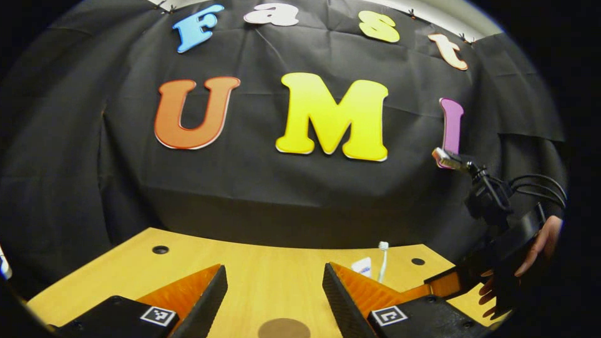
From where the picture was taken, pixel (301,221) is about 606 mm away.
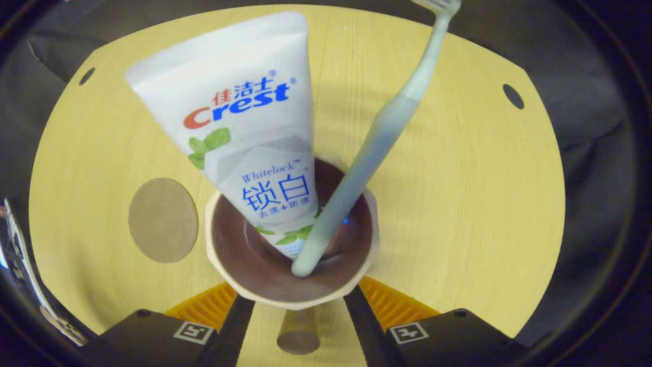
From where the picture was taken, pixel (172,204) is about 177 mm away.
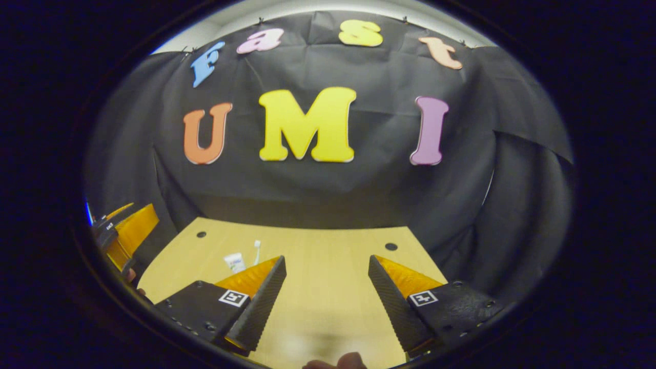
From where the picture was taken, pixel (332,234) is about 703 mm away.
